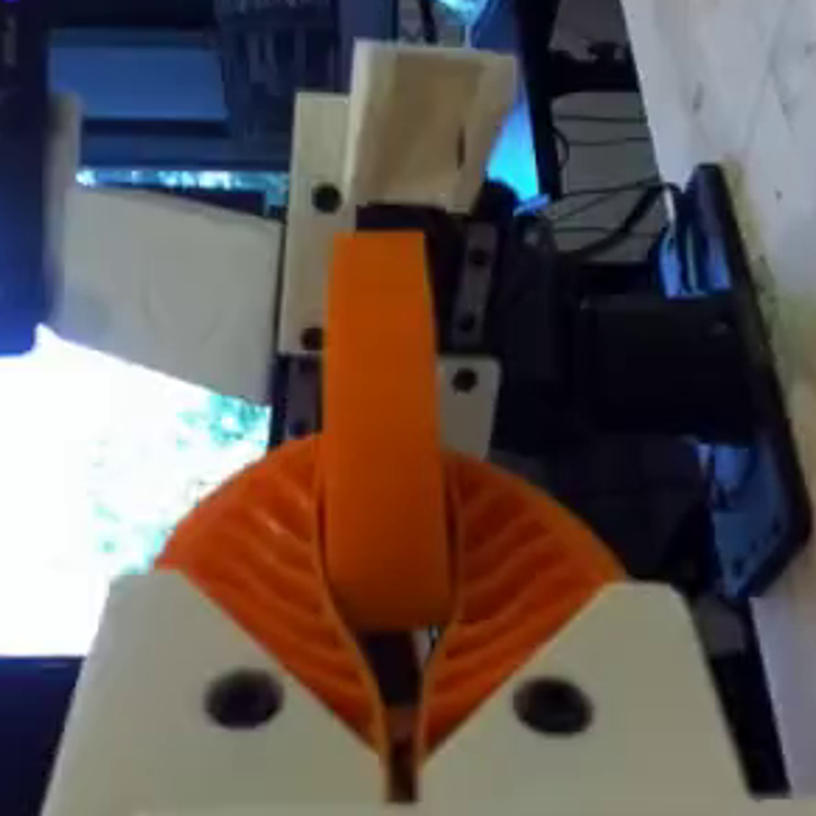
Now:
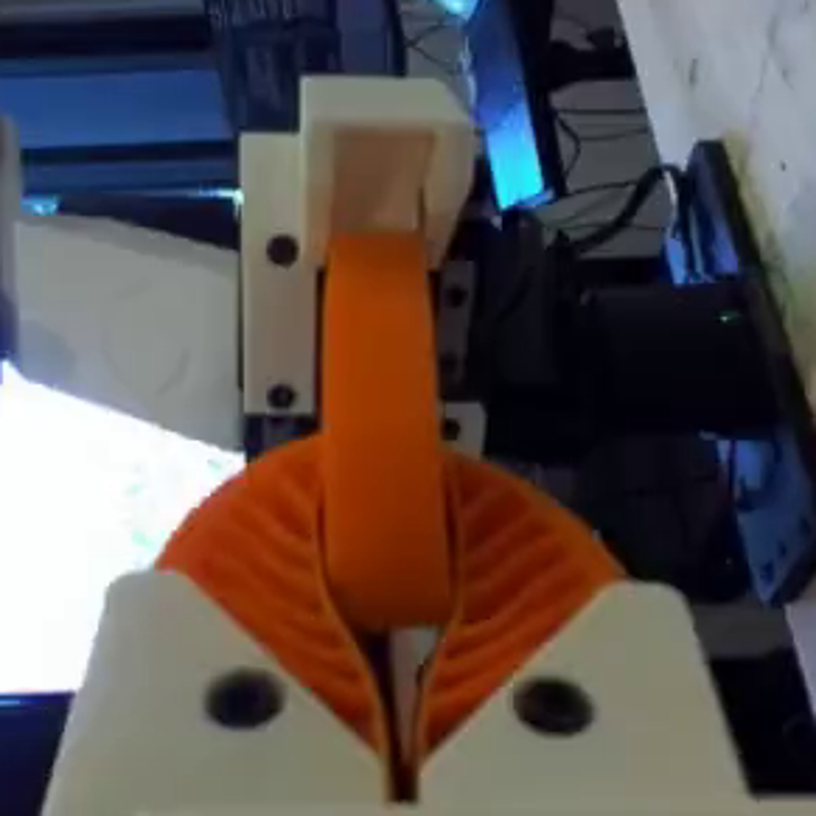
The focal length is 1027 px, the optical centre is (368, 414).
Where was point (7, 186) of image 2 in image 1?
[64, 156]
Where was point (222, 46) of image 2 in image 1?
[224, 29]
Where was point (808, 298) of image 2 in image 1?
[794, 318]
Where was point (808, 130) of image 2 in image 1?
[804, 162]
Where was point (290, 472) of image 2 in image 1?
on the gripper
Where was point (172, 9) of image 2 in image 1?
out of view
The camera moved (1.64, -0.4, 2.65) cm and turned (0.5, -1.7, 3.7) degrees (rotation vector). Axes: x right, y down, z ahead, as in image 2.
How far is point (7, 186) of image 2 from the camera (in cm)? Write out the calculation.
Match in image 1: (64, 156)
Lens distortion: small
Without the rotation = (64, 156) rotated by (-0.5, 1.7, -3.7) degrees = (82, 187)
Shift in x = 82 − 7 = 75 px
Pixels from centre = 82 − 368 = -286 px
Depth = (focal length × move right − pixels from centre × move ahead) ÷ shift = (1027 × 1.64 − (-286) × 2.65) ÷ 75 = (1684.28 − (-757.9)) ÷ 75 = 2442.18 ÷ 75 = 32.6 cm
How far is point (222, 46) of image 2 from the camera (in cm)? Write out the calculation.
Match in image 1: (224, 29)
Lens distortion: small
Without the rotation = (224, 29) rotated by (-0.5, 1.7, -3.7) degrees = (231, 50)
Shift in x = 231 − 222 = 9 px, too small to triangulate
Depth ≈ 210.2 cm
